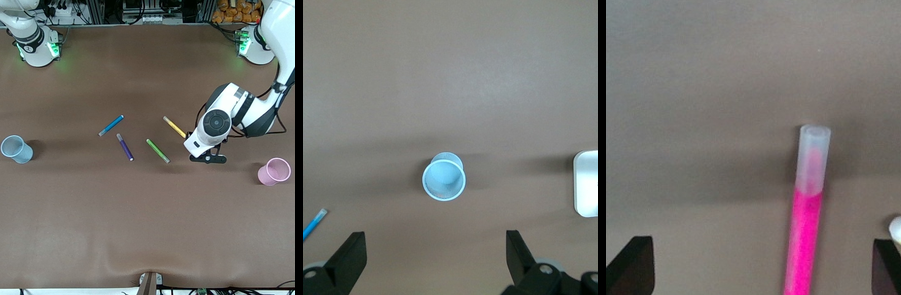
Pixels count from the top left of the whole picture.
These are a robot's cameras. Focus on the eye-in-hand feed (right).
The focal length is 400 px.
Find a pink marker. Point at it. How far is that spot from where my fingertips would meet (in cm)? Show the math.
Where the fingertips would meet: at (762, 265), depth ≈ 16.4 cm
Pink marker: at (805, 223), depth ≈ 22.5 cm
Forward = object depth - fingertip depth = 22.5 - 16.4 = 6.1 cm
Right of the fingertips ≈ 2.1 cm
Down from the fingertips ≈ 0.0 cm
Straight-line distance = √(forward² + right² + down²) = √(6.1² + 2.1² + 0.0²) = 6.5 cm
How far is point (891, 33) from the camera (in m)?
0.19
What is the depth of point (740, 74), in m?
0.20
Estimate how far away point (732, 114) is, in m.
0.21
